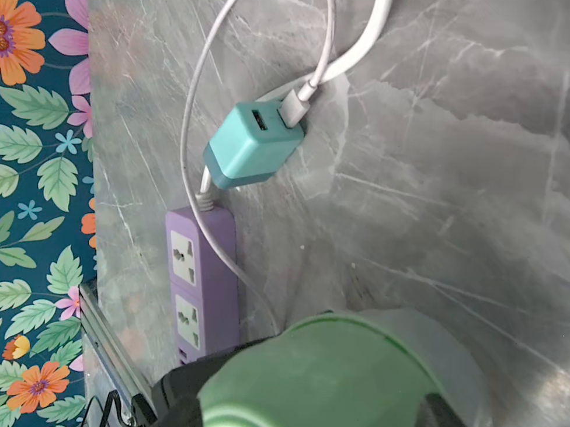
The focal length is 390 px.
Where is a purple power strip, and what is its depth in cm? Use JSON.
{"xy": [204, 283], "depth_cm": 28.0}
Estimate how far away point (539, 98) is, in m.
0.141
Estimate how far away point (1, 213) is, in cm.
53.1
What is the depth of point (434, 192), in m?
0.175
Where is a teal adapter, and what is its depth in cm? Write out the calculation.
Position in the image: (254, 142)
Opposite edges: (215, 183), (279, 112)
Size in pixels = sqrt((279 - 215)^2 + (183 - 112)^2) = 96 px
Real size: about 5.1 cm
Depth = focal length * real size / size in pixels = 390 * 5.1 / 96 = 20.7 cm
